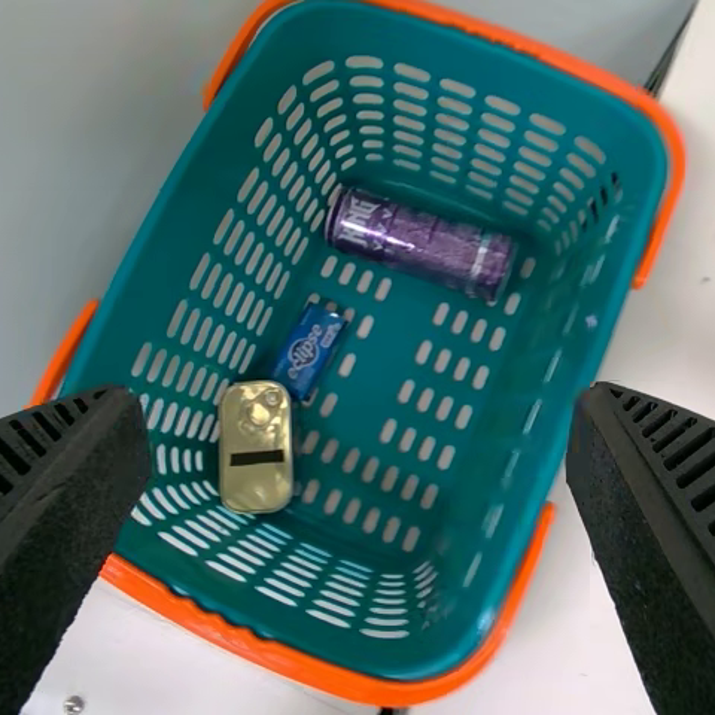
the purple can longest dimension - 15.2 centimeters
the gold-lidded tin span - 9.8 centimeters
the gold-lidded tin width (real) - 5.5 centimeters
direct distance the basket near column 374, row 592–the purple can near column 464, row 256 - 25.8 centimeters
the purple can est. width - 5.1 centimeters
